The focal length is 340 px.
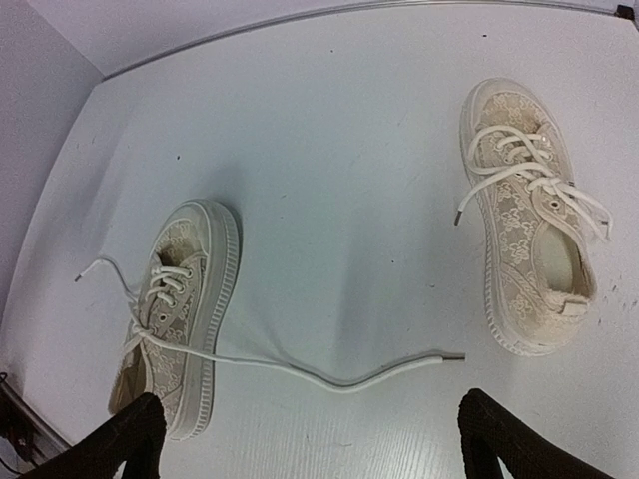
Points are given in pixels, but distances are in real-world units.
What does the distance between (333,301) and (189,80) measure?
451 millimetres

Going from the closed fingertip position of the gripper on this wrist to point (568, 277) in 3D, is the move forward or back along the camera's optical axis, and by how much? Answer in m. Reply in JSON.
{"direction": "forward", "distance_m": 0.082}

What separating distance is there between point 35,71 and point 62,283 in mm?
529

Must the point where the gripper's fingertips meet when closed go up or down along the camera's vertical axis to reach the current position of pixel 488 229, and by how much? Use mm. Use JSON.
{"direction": "up", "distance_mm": 60}

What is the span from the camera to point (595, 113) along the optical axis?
26.8 cm

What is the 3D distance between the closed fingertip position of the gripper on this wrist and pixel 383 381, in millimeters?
189

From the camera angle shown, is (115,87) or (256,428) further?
(115,87)

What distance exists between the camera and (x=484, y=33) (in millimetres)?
352

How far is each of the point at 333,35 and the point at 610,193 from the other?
1.332 feet

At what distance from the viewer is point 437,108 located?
33.5 cm

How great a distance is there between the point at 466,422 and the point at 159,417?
0.096 meters

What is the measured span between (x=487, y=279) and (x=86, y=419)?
19.65 inches

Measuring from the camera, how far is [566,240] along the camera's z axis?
18.6 centimetres

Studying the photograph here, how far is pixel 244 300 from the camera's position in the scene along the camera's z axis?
0.331 meters

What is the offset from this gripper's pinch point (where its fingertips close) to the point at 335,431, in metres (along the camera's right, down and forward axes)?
(0.018, 0.110, 0.165)

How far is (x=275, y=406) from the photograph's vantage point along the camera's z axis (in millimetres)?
283

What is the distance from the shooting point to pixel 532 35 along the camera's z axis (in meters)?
0.328

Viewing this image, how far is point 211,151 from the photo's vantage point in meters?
0.425

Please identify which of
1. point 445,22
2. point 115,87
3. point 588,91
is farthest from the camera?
point 115,87

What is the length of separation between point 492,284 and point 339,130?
9.03 inches

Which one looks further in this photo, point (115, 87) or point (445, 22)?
point (115, 87)

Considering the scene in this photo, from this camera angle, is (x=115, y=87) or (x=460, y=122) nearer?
(x=460, y=122)

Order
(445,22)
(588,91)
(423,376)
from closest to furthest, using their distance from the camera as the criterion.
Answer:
(423,376), (588,91), (445,22)

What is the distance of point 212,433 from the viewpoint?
0.959 feet

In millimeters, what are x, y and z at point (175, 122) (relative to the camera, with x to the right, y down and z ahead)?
(-211, -182, 482)

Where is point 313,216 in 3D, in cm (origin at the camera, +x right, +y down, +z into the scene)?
(0.1, -2.4, 33.9)

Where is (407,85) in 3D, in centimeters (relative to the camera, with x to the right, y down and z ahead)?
(11.0, -17.9, 35.9)
